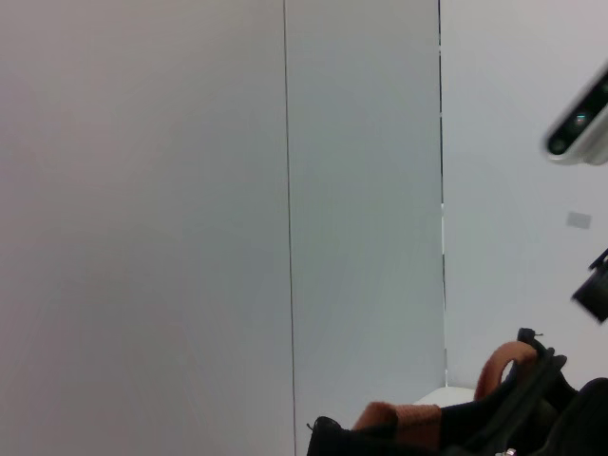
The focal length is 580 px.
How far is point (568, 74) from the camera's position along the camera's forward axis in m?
0.81

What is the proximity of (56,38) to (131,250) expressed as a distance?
0.502 ft

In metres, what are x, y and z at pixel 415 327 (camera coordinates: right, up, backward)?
(0.171, -0.140, -0.841)

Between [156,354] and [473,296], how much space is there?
0.60 metres

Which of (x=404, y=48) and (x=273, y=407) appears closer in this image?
(x=273, y=407)

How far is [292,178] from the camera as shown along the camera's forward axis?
1.952ft

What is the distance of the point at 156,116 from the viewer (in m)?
0.45

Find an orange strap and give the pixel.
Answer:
(395,416)

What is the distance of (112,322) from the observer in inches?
16.50

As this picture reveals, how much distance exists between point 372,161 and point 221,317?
0.32m

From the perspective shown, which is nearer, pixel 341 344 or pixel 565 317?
pixel 341 344

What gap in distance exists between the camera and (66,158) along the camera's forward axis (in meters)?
0.39

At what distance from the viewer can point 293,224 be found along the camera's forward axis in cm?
59.7

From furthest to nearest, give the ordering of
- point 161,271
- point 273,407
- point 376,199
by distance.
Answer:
point 376,199
point 273,407
point 161,271

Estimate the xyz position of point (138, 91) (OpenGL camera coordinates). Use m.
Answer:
(-0.120, 0.104, -0.437)

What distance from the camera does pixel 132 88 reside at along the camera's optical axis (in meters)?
0.43

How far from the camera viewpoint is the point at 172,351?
464 mm

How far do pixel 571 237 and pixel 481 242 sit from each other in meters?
0.13
